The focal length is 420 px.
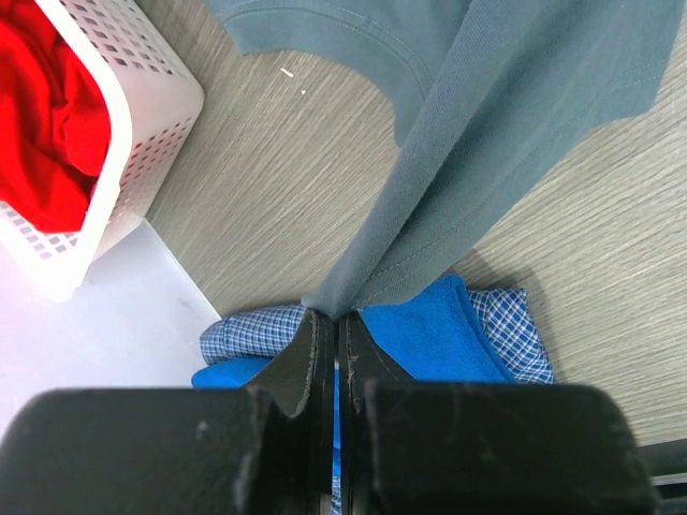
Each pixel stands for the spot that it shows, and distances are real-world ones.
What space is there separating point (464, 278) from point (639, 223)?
102mm

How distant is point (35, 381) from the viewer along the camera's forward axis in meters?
0.372

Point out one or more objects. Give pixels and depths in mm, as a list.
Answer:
- blue checked cloth (247, 333): 372 mm

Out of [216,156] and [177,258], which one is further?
[177,258]

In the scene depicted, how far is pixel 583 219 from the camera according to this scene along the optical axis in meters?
0.228

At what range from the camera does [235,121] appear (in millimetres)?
328

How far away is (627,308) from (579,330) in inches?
1.17

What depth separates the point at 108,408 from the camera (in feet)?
0.108

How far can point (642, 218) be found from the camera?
214 mm

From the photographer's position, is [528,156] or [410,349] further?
[410,349]

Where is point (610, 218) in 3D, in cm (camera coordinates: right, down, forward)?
(14.1, -2.2, 22.1)

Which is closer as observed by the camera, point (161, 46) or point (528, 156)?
point (528, 156)

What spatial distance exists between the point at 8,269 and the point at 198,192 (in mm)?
202

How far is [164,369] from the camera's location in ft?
1.446

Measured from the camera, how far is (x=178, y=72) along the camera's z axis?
30.5 centimetres

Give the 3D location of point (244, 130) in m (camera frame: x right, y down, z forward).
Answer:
(-0.078, -0.101, 0.327)

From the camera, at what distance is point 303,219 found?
1.089ft

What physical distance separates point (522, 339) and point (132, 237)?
41.5 cm
